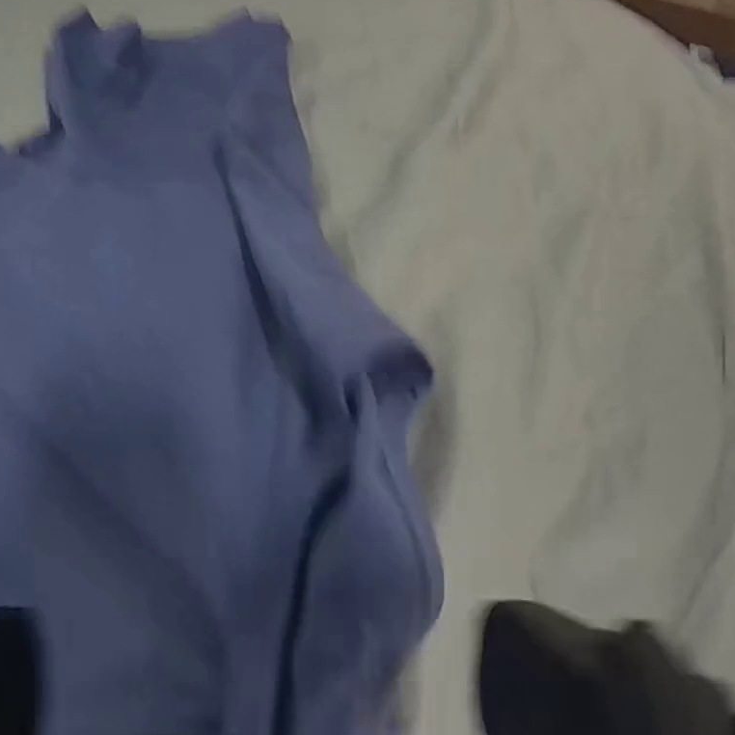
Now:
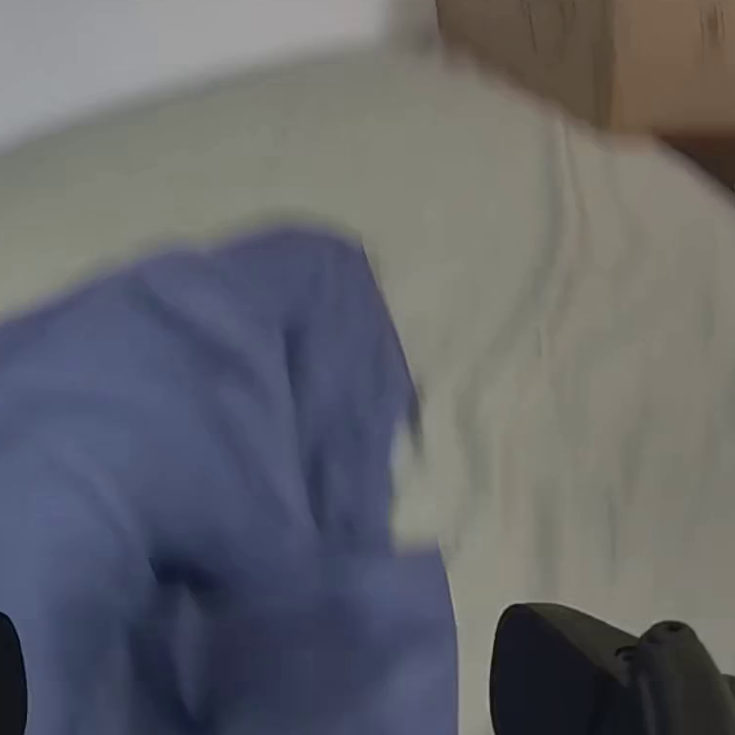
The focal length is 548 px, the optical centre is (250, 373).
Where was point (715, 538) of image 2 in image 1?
[669, 355]
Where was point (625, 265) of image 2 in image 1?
[559, 75]
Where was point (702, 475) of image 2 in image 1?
[650, 282]
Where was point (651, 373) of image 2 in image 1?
[585, 171]
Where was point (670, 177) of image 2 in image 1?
[618, 20]
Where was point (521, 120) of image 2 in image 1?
out of view
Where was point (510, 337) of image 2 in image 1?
[414, 116]
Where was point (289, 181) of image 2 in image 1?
out of view
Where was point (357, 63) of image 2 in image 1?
out of view
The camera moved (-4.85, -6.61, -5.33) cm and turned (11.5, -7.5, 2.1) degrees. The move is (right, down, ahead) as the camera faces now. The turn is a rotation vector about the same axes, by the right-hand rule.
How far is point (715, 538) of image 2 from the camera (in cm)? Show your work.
In image 1: (669, 355)
Lens distortion: too large to triangulate
Estimated depth ≈ 21.0 cm
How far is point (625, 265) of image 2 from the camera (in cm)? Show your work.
In image 1: (559, 75)
Lens distortion: too large to triangulate
Estimated depth ≈ 35.7 cm
